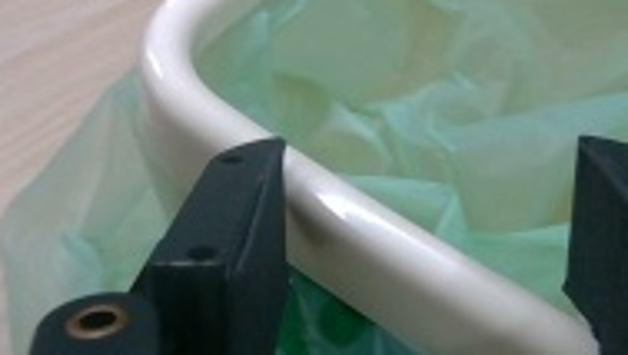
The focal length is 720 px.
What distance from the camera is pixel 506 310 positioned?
0.293 ft

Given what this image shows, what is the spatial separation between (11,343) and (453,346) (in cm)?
21.2

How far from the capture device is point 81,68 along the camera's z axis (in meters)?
0.355

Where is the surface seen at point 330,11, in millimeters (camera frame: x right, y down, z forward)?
(5, -43, 184)

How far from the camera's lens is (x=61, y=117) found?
334mm

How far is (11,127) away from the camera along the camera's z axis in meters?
0.329

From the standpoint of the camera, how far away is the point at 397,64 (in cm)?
19.9

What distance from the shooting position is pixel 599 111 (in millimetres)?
198

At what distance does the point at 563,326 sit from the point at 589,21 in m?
0.142

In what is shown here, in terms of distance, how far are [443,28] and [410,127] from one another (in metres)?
0.034

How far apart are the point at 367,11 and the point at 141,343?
0.466 feet

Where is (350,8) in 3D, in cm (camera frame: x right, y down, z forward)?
(1.0, -4.5, 18.8)

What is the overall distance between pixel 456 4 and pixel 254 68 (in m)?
0.071

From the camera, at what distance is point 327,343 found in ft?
0.346

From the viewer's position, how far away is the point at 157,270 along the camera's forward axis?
0.074 metres

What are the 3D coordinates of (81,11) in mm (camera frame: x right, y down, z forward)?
(-121, -87, 384)

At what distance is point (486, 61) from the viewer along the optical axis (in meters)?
0.206
